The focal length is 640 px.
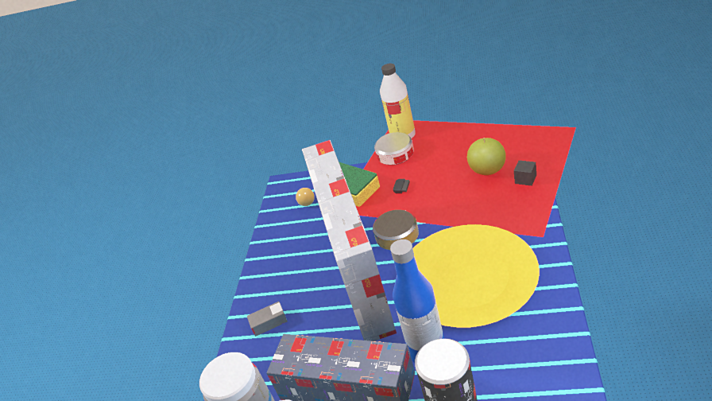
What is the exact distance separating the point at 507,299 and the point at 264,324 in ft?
1.367

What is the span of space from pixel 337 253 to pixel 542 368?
1.140 ft

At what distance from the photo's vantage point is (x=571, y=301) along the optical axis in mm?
1023

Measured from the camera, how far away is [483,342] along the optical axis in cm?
100.2

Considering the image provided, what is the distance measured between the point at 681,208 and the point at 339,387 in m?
1.729

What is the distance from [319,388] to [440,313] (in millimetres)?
237

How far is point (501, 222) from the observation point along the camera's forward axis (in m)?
1.199

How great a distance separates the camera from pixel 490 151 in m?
1.267

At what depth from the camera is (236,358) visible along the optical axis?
0.756m

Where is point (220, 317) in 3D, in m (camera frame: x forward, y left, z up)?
(2.306, 0.490, -0.421)

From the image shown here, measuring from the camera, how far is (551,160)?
1305 millimetres

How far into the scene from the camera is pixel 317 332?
1.096 metres

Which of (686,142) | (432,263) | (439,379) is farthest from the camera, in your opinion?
(686,142)

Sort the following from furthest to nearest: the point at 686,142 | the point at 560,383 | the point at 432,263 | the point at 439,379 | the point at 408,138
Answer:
the point at 686,142, the point at 408,138, the point at 432,263, the point at 560,383, the point at 439,379

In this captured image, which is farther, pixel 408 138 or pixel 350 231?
pixel 408 138

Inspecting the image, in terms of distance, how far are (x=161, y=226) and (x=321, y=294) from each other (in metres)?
1.841

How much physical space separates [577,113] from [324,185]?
6.537 ft

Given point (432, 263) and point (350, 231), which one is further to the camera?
point (432, 263)

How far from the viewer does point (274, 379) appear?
967 millimetres

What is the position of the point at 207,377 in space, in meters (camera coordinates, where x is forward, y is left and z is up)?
(0.744, 0.174, -0.206)

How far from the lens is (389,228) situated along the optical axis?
1.204 metres

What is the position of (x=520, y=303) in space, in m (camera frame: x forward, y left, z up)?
(1.023, -0.264, -0.165)

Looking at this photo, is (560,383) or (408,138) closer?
(560,383)
